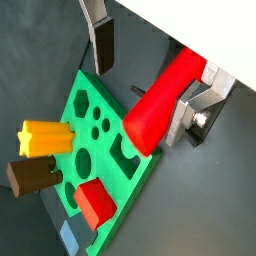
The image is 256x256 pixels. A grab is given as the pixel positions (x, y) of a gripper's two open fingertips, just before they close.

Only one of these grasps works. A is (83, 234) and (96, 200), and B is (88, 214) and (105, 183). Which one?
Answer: B

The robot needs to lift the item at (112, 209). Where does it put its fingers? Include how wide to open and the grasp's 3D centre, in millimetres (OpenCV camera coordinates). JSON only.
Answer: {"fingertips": [[87, 175], [111, 225]], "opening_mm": 87, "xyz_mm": [-50, 100, 298]}

